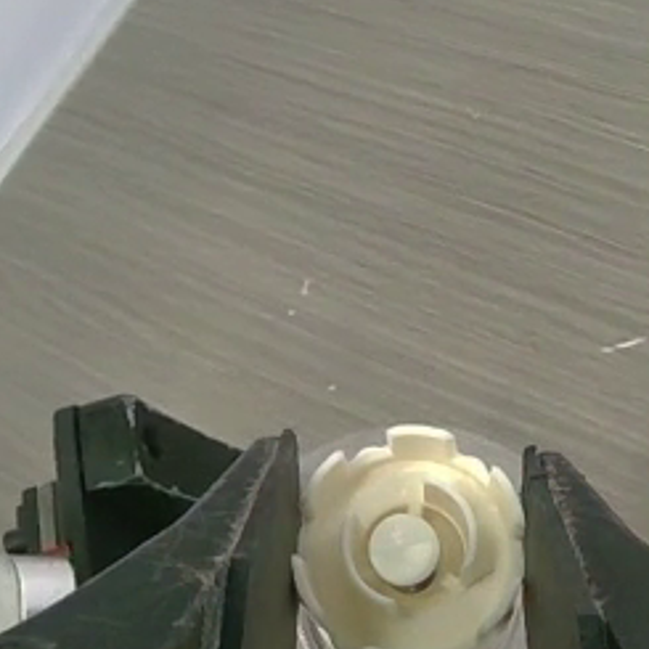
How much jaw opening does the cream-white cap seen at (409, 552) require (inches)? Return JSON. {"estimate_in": 1.2}
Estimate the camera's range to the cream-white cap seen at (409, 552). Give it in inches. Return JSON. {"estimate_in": 5.2}
